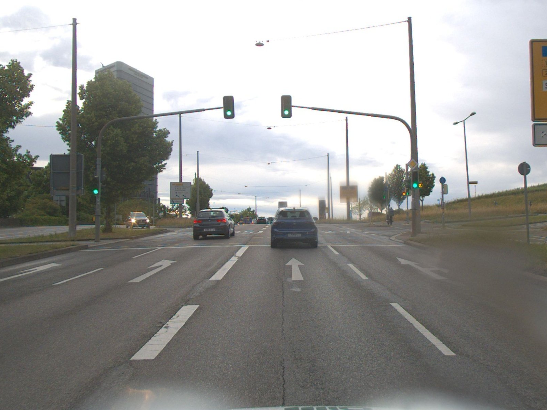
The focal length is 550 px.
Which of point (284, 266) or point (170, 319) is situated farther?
point (284, 266)

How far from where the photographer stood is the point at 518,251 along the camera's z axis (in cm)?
1485

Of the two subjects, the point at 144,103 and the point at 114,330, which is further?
the point at 144,103

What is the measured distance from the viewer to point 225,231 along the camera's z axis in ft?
85.5

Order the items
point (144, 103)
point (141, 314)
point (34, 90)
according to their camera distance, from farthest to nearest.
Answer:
point (144, 103), point (34, 90), point (141, 314)

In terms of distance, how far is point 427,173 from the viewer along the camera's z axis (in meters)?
62.7

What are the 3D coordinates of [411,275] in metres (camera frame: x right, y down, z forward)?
(3.09, 1.50, 12.24)

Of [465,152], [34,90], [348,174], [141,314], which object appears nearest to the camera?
[141,314]

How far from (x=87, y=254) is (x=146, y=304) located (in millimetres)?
12290

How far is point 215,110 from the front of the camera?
27.5 metres

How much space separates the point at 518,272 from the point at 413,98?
21308 mm

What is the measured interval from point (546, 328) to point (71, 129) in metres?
31.9

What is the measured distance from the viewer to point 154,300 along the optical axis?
30.3 ft

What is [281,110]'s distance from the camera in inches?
1063

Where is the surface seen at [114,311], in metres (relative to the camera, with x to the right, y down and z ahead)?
(-2.35, 1.50, 8.30)

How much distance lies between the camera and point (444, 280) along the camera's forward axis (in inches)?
440

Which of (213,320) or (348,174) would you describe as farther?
(348,174)

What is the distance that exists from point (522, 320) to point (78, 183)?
2849 centimetres

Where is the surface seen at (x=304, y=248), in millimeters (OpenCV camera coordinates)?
(1123, 1511, 20104)

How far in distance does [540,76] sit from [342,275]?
623cm

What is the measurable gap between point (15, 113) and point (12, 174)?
2553mm

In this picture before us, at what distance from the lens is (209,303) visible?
8.71 metres

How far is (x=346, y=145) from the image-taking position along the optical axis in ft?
206
